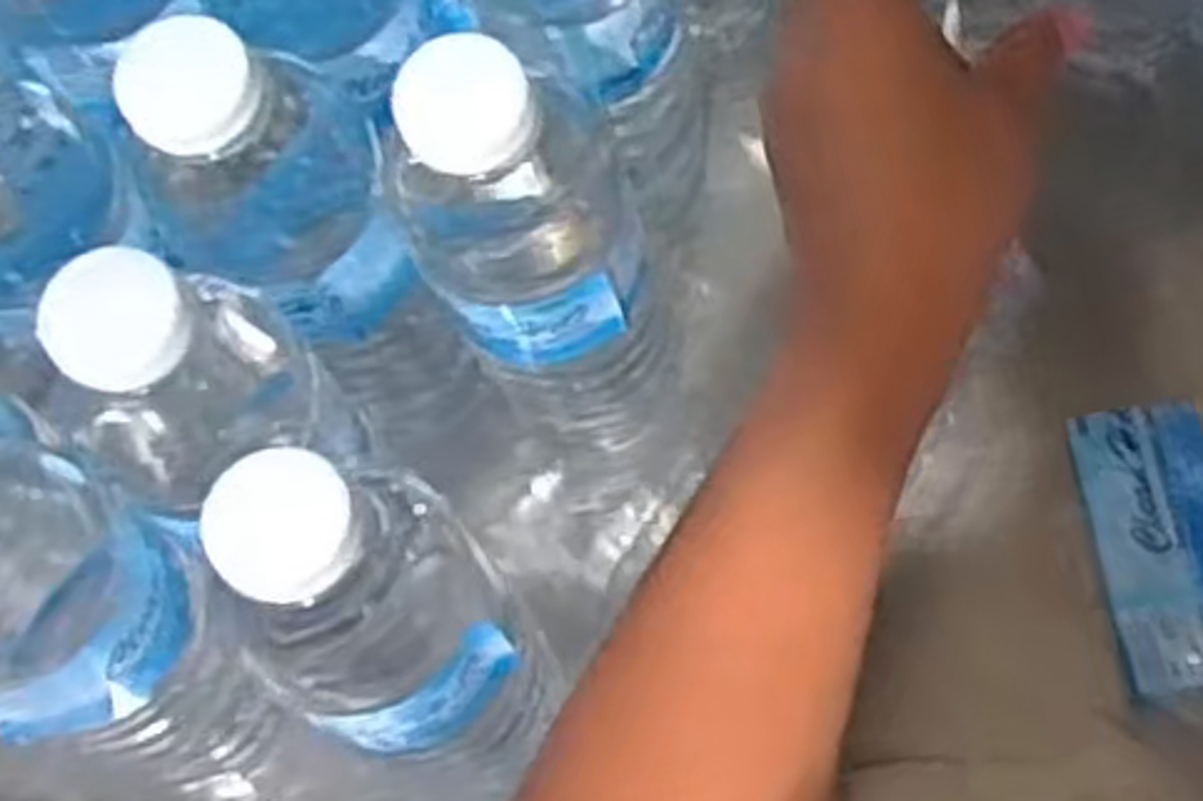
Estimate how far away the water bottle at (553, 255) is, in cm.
46.3
